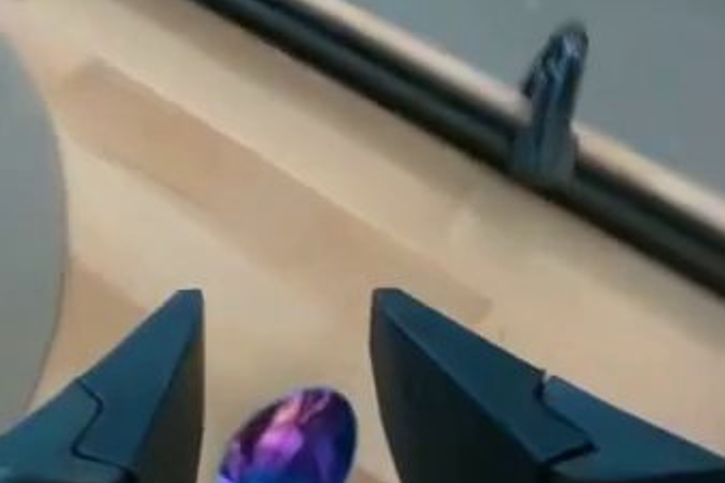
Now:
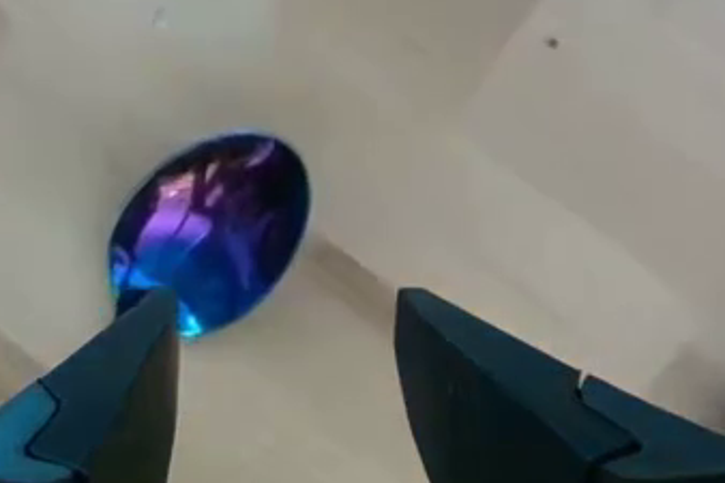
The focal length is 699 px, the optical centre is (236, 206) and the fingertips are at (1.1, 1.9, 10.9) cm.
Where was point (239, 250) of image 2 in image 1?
[320, 454]
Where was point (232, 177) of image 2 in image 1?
[310, 412]
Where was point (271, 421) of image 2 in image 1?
out of view
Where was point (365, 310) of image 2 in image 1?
out of view
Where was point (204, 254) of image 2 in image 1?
[297, 461]
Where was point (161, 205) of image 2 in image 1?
[272, 425]
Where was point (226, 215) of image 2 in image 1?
[312, 433]
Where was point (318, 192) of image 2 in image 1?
[361, 424]
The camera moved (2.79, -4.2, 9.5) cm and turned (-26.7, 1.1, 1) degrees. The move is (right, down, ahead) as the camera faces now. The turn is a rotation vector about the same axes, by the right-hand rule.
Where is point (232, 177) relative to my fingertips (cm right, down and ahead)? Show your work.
Same point in image 1: (310, 412)
Lens distortion: small
Without the rotation = (310, 412) rotated by (26.7, -1.1, -1) degrees = (295, 78)
Disparity in y = 78 - 177 = -99 px
Pixels from centre = 78 - 206 = -128 px
Depth = (focal length * move down - pixels from centre * move ahead) / disparity = (699 * (-4.2) - (-128) * 9.5) / (-99) = (-2935.8 - (-1216)) / (-99) = -1719.8 / (-99) = 17.4 cm
Right of the camera = (x - centre x) * depth / focal length = (232 - 236) * 17.4 / 699 = -0.1 cm
Down from the camera = (y - centre y) * depth / focal length = (177 - 206) * 17.4 / 699 = -0.7 cm
Offset = (right, down, depth) - fingertips = (-0.1, -0.7, 17.4) - (1.1, 1.9, 10.9) = (-1.2, -2.6, 6.5) cm
If I closed now, would that point be between the fingertips? no
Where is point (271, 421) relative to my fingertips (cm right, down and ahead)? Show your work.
Same point in image 1: out of view, so can't triangulate
Depth by eye ~ 19.4 cm
Right of the camera = (x - centre x) * depth / focal length = (271 - 236) * 19.4 / 699 = 1.0 cm
Down from the camera = (y - centre y) * depth / focal length = (421 - 206) * 19.4 / 699 = 6.0 cm
Offset = (right, down, depth) - fingertips = (1.0, 6.0, 19.4) - (1.1, 1.9, 10.9) = (-0.1, 4.1, 8.5) cm
If I closed now, would that point be between the fingertips? no
